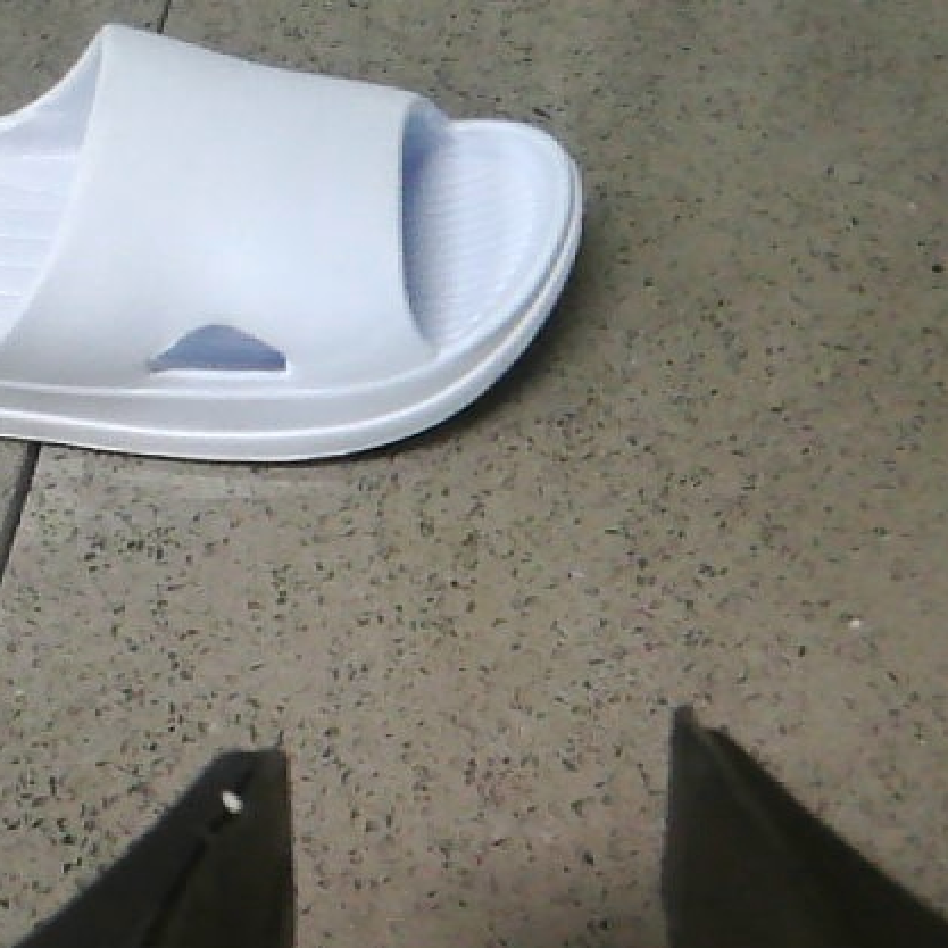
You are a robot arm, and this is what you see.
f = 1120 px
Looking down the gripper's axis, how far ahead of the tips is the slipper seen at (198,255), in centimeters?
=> 15.7 cm
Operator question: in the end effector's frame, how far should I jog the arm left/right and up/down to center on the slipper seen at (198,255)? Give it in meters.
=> left: 0.061 m, up: 0.038 m
